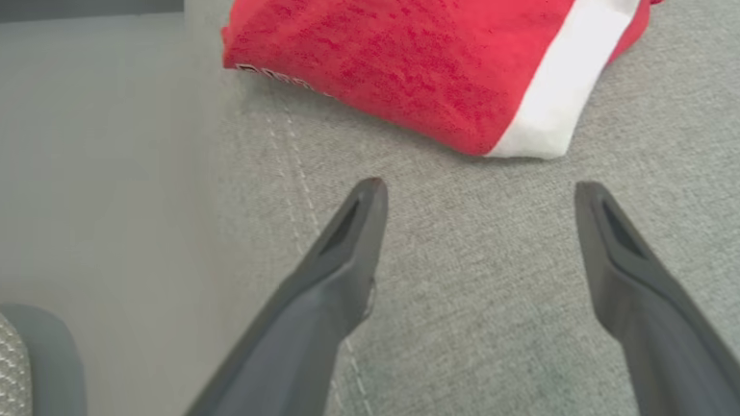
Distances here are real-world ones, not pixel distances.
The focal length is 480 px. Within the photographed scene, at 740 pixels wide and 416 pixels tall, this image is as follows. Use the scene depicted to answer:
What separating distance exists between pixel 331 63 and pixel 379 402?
0.107 meters

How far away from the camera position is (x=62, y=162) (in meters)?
0.557

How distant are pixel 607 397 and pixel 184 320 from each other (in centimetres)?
42.5

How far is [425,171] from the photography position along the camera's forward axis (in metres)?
0.164

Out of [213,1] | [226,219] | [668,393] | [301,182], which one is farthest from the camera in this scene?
[213,1]

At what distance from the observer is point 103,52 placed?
2.116 ft

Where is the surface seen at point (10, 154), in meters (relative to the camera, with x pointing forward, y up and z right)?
(0.558, 0.059, -0.372)

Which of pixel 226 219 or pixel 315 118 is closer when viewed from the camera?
pixel 315 118

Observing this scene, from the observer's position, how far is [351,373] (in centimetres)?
15.0

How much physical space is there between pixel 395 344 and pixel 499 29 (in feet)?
0.333

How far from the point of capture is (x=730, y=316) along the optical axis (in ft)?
0.420

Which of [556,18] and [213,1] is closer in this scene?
[556,18]

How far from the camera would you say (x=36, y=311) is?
477 mm

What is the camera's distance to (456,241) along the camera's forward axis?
15.1cm

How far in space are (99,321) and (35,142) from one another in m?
0.228

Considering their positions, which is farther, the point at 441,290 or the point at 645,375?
the point at 441,290

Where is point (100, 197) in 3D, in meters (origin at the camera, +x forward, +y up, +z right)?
(0.538, 0.013, -0.270)

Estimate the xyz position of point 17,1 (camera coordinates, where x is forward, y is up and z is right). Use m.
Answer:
(0.682, 0.276, -0.465)

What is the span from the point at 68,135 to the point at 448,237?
0.556m

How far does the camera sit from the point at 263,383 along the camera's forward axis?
0.068 meters

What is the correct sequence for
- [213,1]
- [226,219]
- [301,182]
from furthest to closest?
[213,1]
[226,219]
[301,182]

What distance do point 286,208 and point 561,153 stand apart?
101mm

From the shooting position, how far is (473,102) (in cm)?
14.7
